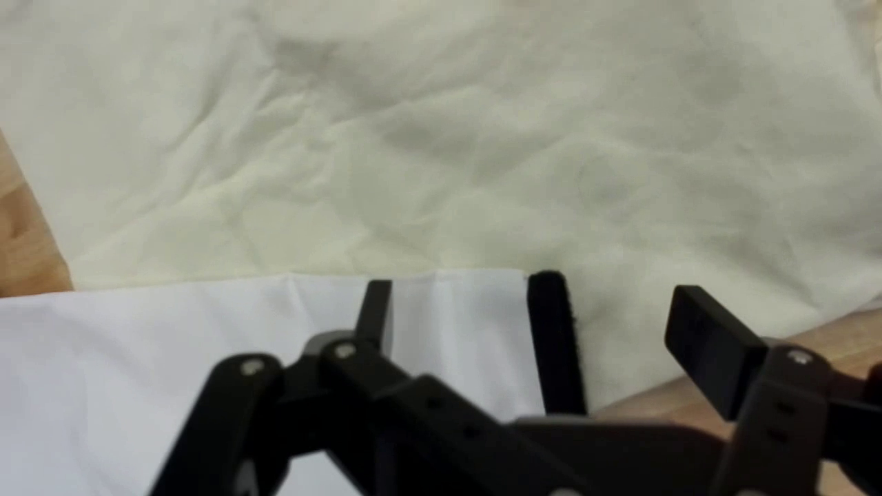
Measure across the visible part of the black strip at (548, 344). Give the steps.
Actual size ~ 1.7 cm
Opposite edges: (533, 347), (576, 341)
Apparent size = sqrt((576 - 533)**2 + (347 - 341)**2) = 43 px
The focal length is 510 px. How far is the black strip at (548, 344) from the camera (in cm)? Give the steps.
Depth = focal length * actual size / apparent size = 510 * 1.7 / 43 = 20.2 cm
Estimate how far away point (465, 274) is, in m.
0.222
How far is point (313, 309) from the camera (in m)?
0.243
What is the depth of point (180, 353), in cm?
26.4
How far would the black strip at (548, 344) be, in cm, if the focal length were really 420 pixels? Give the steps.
Depth = focal length * actual size / apparent size = 420 * 1.7 / 43 = 16.6 cm
